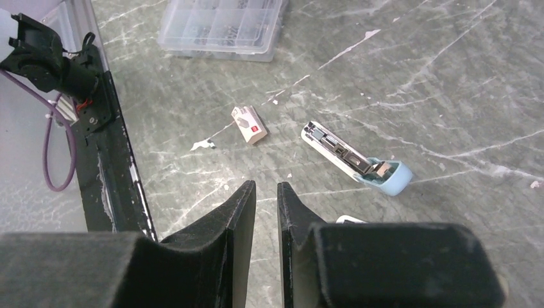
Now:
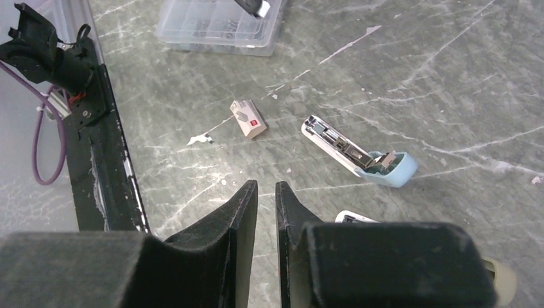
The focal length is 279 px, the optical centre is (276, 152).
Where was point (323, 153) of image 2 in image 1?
[322, 158]
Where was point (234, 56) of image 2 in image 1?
[235, 61]
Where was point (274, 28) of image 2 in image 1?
[273, 34]
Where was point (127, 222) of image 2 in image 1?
[134, 227]
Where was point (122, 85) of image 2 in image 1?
[126, 91]
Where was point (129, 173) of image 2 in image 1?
[135, 178]
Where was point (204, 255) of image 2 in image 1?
on the gripper
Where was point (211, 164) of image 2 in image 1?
[214, 169]
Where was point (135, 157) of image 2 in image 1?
[141, 163]
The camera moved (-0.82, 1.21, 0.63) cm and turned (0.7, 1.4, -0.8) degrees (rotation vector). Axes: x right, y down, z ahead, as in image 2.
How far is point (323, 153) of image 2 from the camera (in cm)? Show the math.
In image 1: (322, 158)
Lens distortion: small
With the camera's turn undone = (322, 158) rotated by (-0.7, -1.4, 0.8) degrees = (315, 162)
Parallax in y = 162 - 153 = 9 px, too small to triangulate
Estimated depth ~ 36.2 cm
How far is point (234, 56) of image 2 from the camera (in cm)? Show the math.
In image 1: (235, 61)
Lens distortion: small
With the camera's turn undone = (235, 61) rotated by (-0.7, -1.4, 0.8) degrees = (229, 64)
Parallax in y = 64 - 56 = 8 px, too small to triangulate
Estimated depth ~ 44.6 cm
